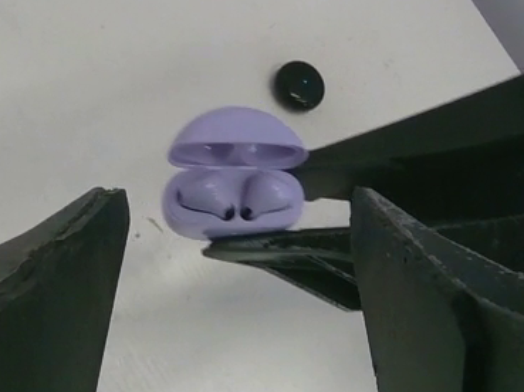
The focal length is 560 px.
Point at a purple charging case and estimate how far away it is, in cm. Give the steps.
Location: (232, 189)
Edges: (230, 234), (241, 107)
Size in pixels = √((241 − 230)² + (234 − 107)²) = 127 px
Real size ≈ 4.3 cm
Depth = focal length × real size ÷ size in pixels = 560 × 4.3 ÷ 127 = 19.0 cm
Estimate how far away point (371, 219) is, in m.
0.124
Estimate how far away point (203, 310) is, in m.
0.422
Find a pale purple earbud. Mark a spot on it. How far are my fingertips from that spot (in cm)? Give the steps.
Where the fingertips would meet: pixel (235, 199), depth ≈ 14.9 cm
Pale purple earbud: pixel (267, 193), depth ≈ 18.9 cm
Ahead = object depth − fingertip depth = 18.9 − 14.9 = 4.0 cm
Right of the fingertips ≈ 1.1 cm
Down from the fingertips ≈ 0.3 cm
Distance = √(ahead² + right² + down²) = √(4.0² + 1.1² + 0.3²) = 4.2 cm
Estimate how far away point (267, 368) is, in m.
0.425
